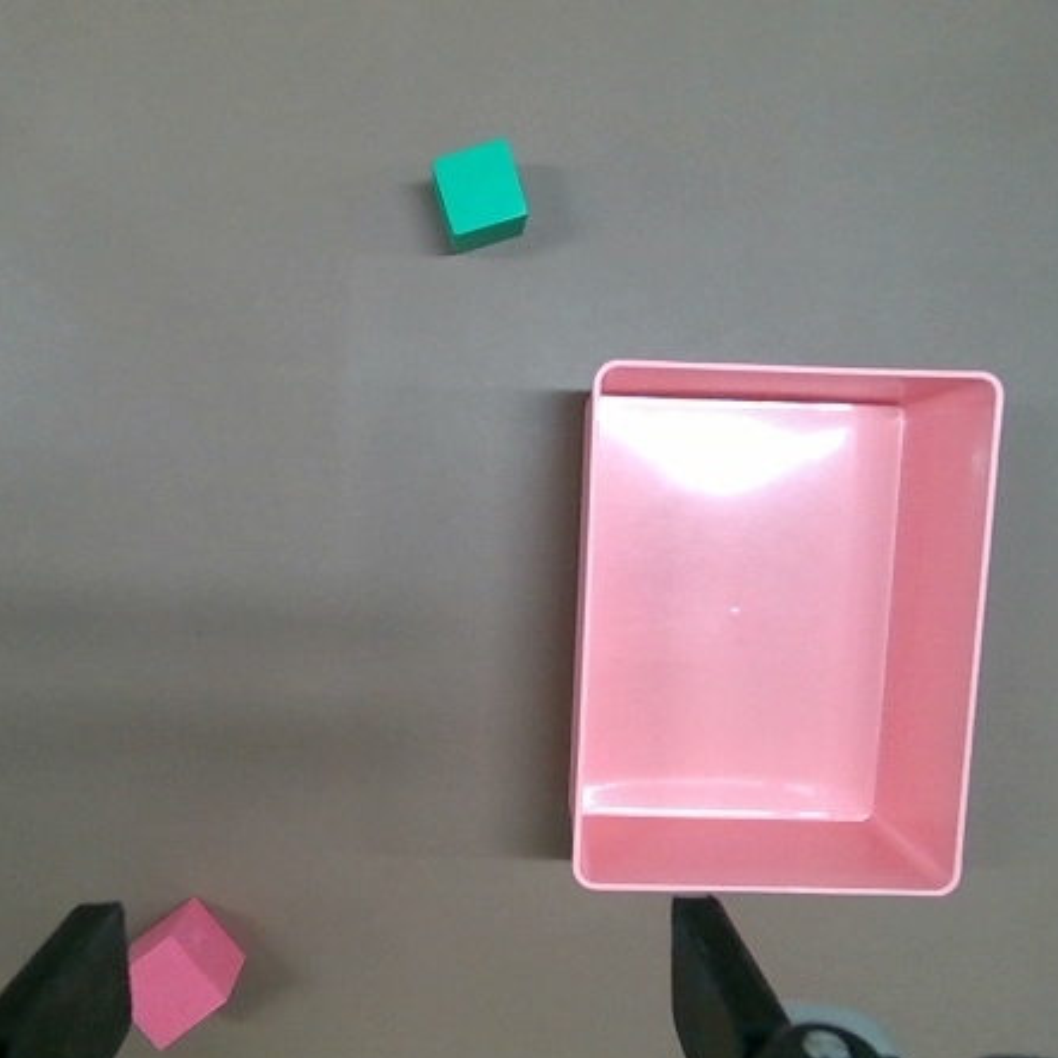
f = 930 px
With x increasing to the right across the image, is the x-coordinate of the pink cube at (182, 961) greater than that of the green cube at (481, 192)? no
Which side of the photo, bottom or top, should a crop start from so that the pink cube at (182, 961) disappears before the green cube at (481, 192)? bottom
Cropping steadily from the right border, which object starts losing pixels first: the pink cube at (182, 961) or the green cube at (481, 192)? the green cube
